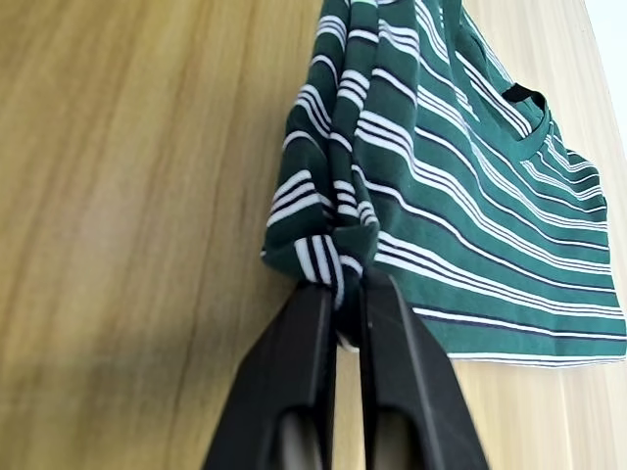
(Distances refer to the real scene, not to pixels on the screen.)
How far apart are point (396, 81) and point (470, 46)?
5.43 inches

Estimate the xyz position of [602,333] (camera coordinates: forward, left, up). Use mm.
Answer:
(234, -227, -66)

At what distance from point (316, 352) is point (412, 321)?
0.076ft

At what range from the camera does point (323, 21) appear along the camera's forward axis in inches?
5.13

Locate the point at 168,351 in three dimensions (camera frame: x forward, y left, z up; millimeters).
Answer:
(90, 45, -30)

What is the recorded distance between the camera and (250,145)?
115 millimetres

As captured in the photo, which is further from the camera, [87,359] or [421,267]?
[421,267]

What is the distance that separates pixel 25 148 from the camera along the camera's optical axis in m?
0.08

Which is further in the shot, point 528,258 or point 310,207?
point 528,258

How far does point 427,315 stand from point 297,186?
0.286 ft

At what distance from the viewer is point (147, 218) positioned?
3.62 inches

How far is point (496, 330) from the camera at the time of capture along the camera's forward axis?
0.578 ft

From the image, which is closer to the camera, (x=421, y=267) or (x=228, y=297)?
(x=228, y=297)

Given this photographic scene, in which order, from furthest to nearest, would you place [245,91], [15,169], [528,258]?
1. [528,258]
2. [245,91]
3. [15,169]

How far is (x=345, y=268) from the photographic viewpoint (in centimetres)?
8.1

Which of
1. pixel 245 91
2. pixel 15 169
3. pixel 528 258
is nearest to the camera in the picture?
pixel 15 169

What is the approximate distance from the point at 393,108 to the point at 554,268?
0.667 ft

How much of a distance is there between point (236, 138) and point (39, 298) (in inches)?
3.06

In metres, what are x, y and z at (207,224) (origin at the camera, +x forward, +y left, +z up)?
(0.101, 0.037, 0.009)

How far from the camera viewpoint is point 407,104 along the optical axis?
0.12 meters

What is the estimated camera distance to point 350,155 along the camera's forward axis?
0.11 meters

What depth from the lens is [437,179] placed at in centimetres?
15.0
